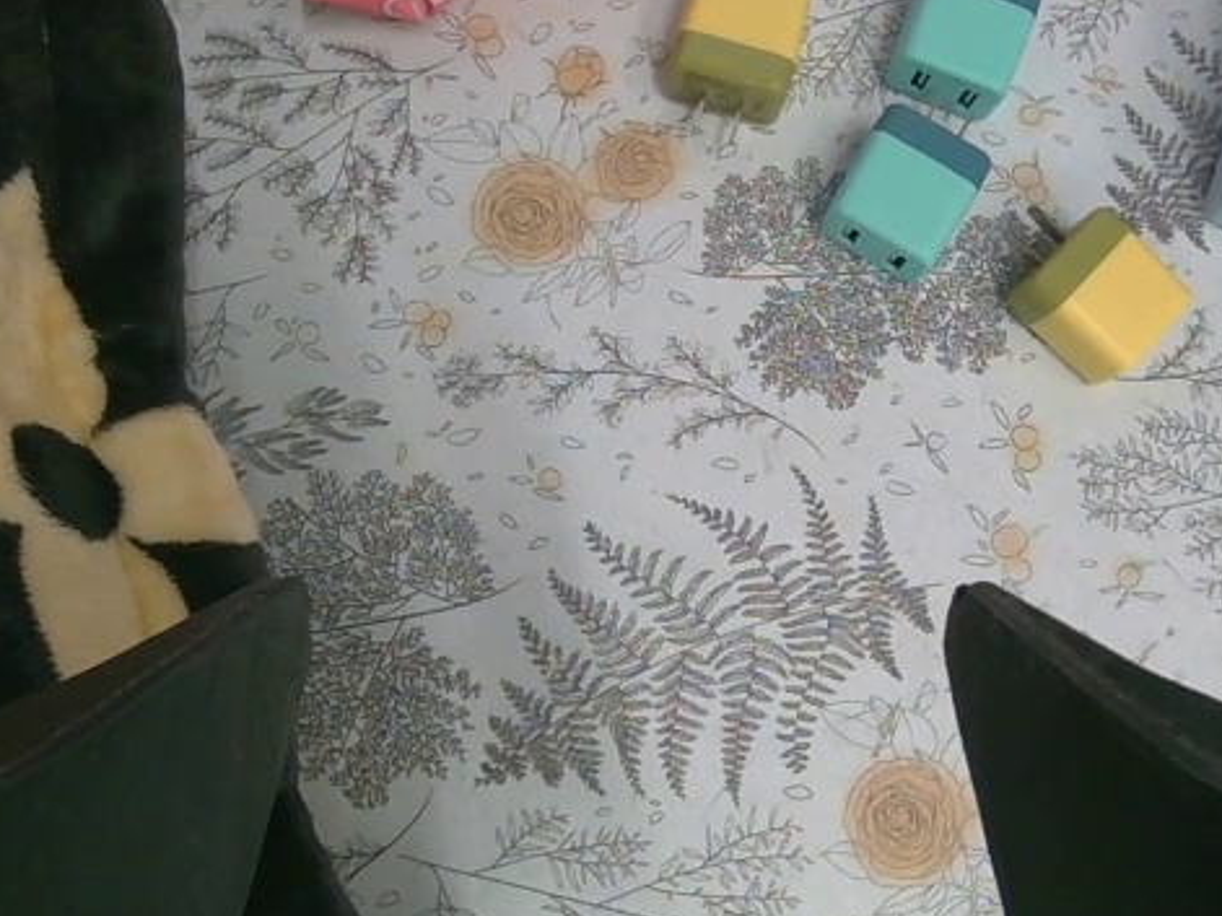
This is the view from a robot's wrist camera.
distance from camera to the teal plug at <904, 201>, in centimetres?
36.7
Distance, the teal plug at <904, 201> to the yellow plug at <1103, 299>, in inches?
2.9
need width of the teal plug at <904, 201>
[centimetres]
4.0
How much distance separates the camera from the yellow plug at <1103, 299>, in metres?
0.366
